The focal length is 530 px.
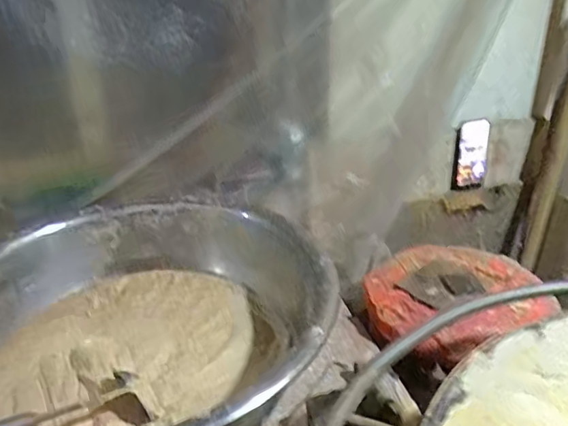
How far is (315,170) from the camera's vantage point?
1.14m

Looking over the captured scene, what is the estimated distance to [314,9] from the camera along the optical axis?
1119 mm

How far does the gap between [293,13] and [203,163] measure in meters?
0.37

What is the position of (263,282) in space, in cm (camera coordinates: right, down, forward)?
(-3.9, 13.0, 99.1)

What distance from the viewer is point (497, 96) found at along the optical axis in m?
1.15

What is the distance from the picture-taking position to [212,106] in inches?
40.21

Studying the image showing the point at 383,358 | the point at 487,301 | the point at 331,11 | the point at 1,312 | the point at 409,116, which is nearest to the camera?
the point at 383,358

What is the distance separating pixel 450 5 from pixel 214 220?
63.6 cm

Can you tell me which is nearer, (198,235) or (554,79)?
(198,235)

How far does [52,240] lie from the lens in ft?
3.29

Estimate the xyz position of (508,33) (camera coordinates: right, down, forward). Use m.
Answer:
(0.443, -0.356, 1.040)

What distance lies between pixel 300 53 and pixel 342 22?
12.6cm

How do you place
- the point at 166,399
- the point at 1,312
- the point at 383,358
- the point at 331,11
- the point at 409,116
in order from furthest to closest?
the point at 409,116, the point at 331,11, the point at 1,312, the point at 166,399, the point at 383,358

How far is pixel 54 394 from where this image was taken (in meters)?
0.81

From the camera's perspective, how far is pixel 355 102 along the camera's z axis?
111.4cm

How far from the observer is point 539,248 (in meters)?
1.27

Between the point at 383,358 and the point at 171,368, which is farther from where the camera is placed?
the point at 171,368

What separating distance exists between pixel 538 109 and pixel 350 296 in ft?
2.05

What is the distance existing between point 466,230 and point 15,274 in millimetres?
997

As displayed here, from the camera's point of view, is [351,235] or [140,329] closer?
[140,329]

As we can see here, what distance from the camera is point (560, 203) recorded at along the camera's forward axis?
3.978 feet

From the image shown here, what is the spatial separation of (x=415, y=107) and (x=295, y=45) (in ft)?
0.93

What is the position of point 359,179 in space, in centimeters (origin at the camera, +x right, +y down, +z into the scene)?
(16.5, -7.4, 115.6)
